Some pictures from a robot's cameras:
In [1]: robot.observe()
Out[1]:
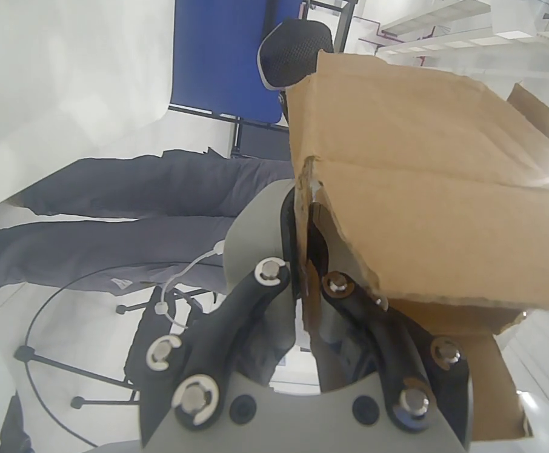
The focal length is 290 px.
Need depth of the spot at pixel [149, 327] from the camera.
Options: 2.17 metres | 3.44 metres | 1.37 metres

1.37 metres

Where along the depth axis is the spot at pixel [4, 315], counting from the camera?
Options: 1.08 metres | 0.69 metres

1.08 metres

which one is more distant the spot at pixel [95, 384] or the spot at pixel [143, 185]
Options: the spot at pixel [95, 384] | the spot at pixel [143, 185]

the spot at pixel [95, 384]

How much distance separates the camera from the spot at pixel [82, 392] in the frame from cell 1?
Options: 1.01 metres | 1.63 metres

1.63 metres

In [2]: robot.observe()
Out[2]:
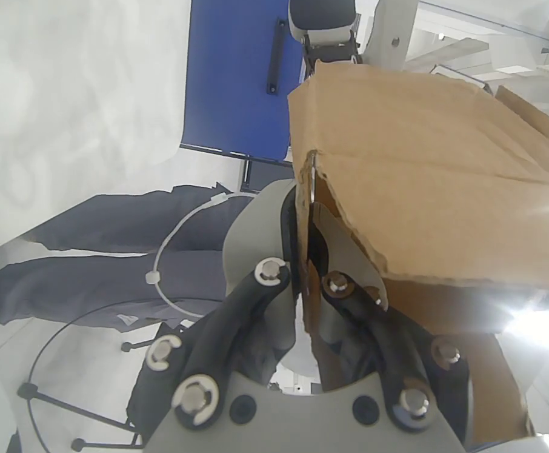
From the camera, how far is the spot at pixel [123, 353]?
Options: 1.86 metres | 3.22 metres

1.86 metres

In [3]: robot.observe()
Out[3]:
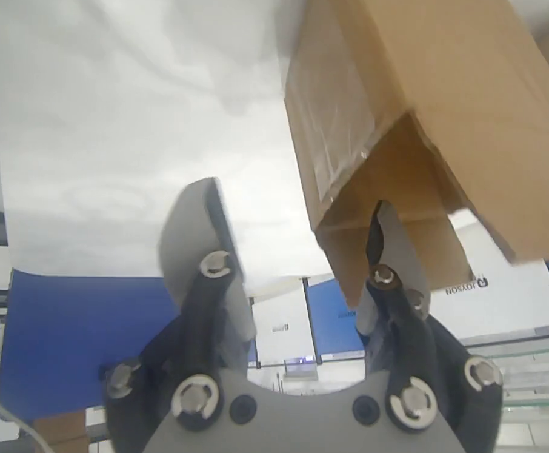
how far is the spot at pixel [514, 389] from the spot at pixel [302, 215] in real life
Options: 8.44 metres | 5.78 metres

5.78 metres

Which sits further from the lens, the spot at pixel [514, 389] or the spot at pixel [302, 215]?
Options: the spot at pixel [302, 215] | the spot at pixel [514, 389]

the spot at pixel [514, 389]

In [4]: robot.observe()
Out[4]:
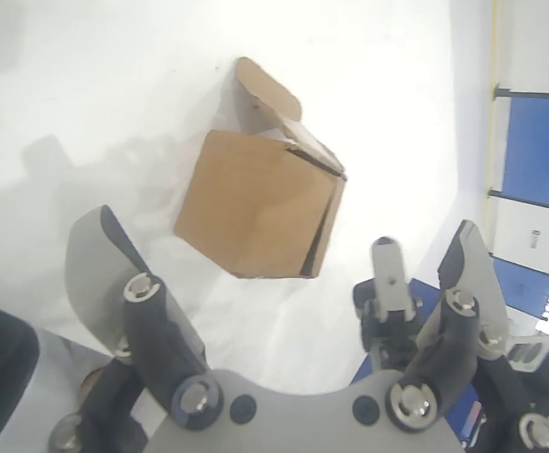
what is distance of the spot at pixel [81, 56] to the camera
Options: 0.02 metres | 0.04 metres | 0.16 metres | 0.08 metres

0.16 metres

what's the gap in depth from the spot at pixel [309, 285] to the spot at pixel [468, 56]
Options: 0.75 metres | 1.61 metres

1.61 metres

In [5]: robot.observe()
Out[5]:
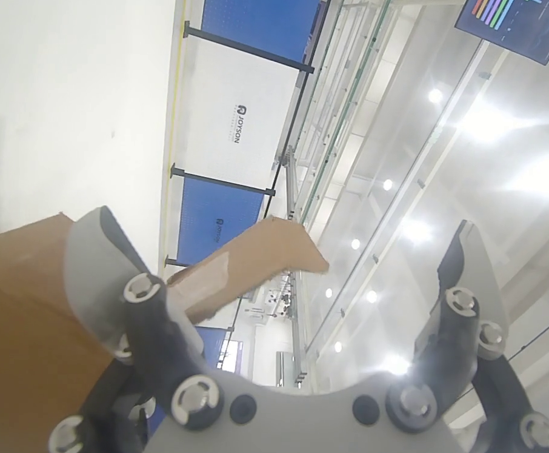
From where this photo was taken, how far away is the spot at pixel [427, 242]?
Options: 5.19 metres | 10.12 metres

5.19 metres

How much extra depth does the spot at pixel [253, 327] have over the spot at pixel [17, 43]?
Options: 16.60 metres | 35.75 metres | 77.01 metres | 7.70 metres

7.70 metres

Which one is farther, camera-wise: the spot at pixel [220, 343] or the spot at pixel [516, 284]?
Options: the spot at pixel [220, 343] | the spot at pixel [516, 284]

the spot at pixel [220, 343]

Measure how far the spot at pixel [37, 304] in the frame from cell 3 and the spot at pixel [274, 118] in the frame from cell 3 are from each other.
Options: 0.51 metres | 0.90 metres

0.51 metres

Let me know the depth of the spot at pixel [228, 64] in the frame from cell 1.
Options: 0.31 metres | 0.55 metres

0.55 metres

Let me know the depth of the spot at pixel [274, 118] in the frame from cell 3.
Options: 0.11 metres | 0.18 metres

0.18 metres

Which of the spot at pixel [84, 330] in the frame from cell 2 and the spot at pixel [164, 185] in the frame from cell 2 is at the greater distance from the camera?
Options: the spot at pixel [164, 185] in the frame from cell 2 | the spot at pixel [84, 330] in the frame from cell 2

the spot at pixel [164, 185] in the frame from cell 2

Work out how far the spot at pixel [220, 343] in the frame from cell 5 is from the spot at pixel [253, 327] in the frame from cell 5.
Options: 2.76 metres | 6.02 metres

2.76 metres

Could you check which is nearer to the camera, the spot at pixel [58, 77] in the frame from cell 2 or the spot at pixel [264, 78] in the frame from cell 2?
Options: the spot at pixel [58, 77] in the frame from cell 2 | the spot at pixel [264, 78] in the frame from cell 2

the spot at pixel [58, 77] in the frame from cell 2

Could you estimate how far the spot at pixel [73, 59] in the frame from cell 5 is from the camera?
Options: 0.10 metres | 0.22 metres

0.22 metres

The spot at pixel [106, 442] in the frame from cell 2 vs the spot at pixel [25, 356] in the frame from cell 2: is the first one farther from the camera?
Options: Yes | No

Yes

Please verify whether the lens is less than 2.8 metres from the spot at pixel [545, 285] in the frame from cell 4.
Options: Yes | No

No

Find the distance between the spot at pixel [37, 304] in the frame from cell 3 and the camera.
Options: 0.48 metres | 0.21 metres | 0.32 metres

0.48 metres

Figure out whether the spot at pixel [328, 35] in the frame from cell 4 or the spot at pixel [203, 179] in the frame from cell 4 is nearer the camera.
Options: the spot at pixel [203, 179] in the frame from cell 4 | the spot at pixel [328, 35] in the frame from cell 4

the spot at pixel [203, 179] in the frame from cell 4

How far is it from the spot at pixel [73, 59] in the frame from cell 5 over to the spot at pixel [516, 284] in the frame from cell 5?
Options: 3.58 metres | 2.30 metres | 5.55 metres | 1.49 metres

5.55 metres

